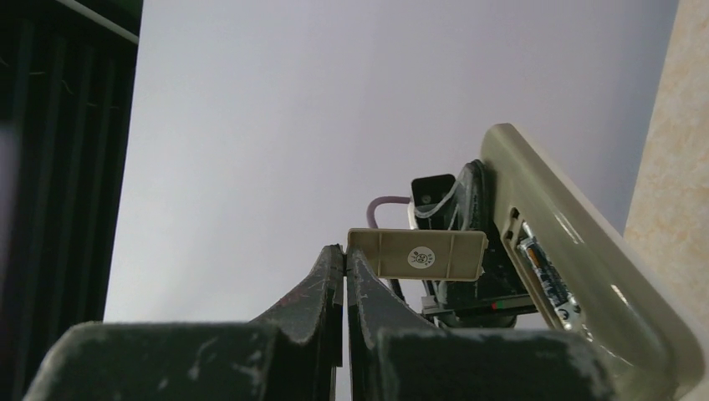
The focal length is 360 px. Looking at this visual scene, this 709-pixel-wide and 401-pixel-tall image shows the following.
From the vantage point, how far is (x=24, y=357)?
1701 mm

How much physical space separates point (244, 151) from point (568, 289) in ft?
2.139

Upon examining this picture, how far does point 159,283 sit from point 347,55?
1.928 feet

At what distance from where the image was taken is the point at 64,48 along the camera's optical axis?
5.458 ft

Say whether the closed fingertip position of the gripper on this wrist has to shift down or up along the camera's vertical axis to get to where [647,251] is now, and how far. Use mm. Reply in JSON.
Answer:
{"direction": "down", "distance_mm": 48}

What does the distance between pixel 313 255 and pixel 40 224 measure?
170.1 cm

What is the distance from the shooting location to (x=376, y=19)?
65.0 cm

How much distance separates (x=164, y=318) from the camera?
2.424 feet

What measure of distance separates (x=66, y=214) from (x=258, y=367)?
223.7 centimetres

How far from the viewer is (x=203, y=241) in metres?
0.718

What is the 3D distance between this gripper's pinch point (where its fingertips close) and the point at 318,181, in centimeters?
54.0

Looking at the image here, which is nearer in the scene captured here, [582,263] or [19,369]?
[582,263]

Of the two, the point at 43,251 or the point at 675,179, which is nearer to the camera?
the point at 675,179

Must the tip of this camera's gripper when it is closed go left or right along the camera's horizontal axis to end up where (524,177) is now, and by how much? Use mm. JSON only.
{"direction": "right", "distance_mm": 75}

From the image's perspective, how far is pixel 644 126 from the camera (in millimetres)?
601

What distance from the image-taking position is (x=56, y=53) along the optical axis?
5.314 feet

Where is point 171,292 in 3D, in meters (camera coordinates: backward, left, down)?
(-0.733, 0.373, 0.184)

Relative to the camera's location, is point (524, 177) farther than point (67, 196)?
No

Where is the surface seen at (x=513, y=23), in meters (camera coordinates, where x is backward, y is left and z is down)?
(-0.622, -0.276, -0.311)

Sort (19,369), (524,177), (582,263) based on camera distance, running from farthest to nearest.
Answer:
(19,369)
(524,177)
(582,263)

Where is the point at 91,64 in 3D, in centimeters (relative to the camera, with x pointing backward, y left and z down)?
(-176.8, 130.3, -68.5)

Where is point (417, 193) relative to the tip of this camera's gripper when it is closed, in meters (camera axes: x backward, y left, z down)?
(-0.172, -0.060, -0.029)

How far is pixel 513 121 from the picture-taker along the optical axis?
0.632 metres

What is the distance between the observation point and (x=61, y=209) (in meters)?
1.760

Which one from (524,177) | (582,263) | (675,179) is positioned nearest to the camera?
(582,263)

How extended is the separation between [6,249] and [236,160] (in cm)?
160.5

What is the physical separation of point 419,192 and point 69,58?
212.7 cm
